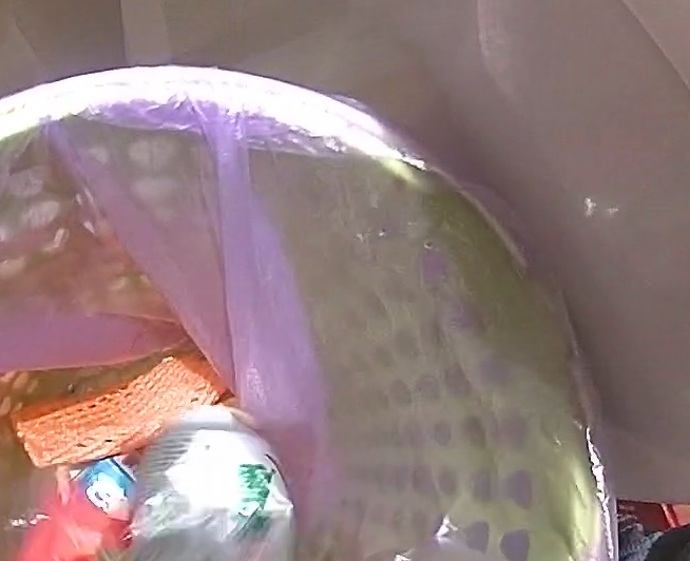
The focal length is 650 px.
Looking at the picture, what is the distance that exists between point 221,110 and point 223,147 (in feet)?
0.044

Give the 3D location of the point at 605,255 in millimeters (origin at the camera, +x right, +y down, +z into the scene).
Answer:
(70, -10, 165)

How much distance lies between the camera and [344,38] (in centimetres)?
21.6

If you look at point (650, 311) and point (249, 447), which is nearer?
point (650, 311)

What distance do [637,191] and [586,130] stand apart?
0.061ft

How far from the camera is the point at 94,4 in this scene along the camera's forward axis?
20.30 inches

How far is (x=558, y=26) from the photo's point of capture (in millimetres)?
135

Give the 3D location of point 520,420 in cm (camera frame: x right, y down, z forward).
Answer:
(6.0, 4.4, 20.9)

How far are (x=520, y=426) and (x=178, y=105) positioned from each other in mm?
147

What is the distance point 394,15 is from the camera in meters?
0.184

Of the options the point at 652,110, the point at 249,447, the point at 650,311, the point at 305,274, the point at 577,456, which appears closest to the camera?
the point at 652,110

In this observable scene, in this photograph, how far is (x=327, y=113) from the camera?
0.192m

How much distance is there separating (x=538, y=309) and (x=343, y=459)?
148mm

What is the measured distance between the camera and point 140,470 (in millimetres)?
315

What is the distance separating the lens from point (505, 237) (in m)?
0.198

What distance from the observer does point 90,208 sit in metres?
0.212

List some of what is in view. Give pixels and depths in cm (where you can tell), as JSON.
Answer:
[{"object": "crushed drink can", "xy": [215, 553]}, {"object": "purple plastic bag", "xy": [126, 263], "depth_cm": 25.5}]

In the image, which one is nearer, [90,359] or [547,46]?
[547,46]
